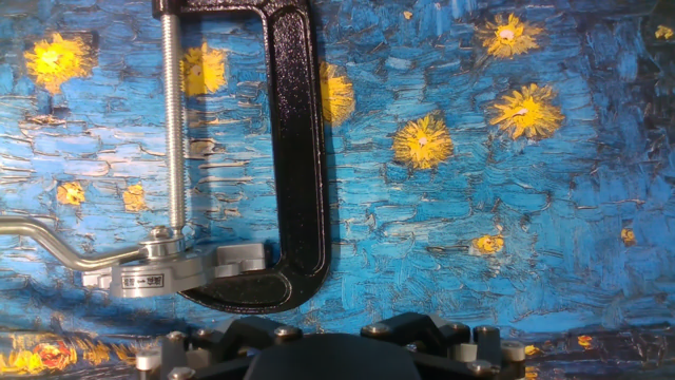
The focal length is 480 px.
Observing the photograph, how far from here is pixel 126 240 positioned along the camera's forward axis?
1.395 ft

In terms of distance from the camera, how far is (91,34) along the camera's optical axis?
42.4 centimetres

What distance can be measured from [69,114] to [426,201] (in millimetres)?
327

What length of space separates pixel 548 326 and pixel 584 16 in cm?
28.2

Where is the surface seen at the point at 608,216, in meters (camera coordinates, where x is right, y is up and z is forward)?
(0.242, -0.028, 0.434)

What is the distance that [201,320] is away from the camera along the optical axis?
1.391 ft

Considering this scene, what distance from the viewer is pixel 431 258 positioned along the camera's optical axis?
0.431m

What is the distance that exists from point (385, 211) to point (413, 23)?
171mm

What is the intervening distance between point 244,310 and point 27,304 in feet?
0.626

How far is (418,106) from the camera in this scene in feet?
1.411

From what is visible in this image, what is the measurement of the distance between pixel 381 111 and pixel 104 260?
253mm

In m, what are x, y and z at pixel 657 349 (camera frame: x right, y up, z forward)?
(0.289, -0.149, 0.434)

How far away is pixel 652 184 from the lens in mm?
435

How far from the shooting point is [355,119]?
0.429m

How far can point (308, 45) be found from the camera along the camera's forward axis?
16.45 inches

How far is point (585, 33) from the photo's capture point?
43.3 cm

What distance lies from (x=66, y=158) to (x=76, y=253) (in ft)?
0.474

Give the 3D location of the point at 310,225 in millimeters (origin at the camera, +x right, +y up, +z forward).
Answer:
(-26, -35, 418)
